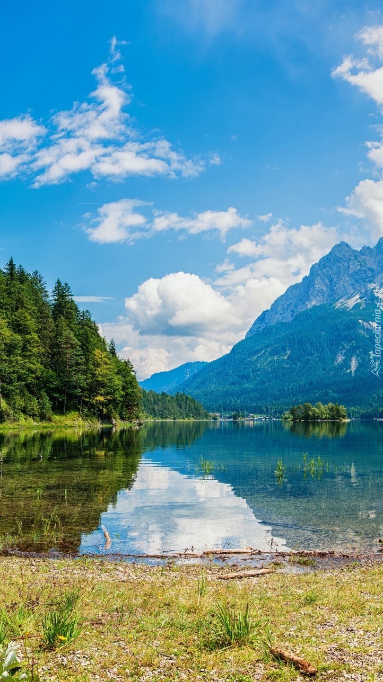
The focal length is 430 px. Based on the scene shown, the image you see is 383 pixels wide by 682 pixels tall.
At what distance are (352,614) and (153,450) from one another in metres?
55.2

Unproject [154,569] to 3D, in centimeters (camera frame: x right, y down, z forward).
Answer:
(-137, 843, 1591)

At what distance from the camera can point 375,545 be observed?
66.3 ft

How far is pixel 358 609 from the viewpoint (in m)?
11.0

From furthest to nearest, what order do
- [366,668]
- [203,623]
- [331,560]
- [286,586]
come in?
[331,560] > [286,586] > [203,623] > [366,668]

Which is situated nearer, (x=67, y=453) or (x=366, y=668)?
(x=366, y=668)

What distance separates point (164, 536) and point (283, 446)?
56.8 meters

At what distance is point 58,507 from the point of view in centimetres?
2492

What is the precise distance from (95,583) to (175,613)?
3737mm

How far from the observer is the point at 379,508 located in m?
27.7

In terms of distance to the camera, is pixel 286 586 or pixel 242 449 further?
pixel 242 449

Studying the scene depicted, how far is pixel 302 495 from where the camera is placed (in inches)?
1260

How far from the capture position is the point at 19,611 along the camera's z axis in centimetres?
931

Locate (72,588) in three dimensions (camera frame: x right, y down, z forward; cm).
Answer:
(-328, 683, 1191)

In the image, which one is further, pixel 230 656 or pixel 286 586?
pixel 286 586

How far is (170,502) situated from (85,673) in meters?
21.6

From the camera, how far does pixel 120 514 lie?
24734mm

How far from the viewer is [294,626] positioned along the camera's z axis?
9.77 meters

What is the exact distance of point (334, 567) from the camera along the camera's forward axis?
16.9 metres

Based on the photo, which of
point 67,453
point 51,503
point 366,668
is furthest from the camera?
point 67,453

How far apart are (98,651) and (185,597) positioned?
402 cm

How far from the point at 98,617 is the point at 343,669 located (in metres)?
5.49

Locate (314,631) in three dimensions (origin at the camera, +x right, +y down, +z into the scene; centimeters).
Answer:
(271, 636, 948)
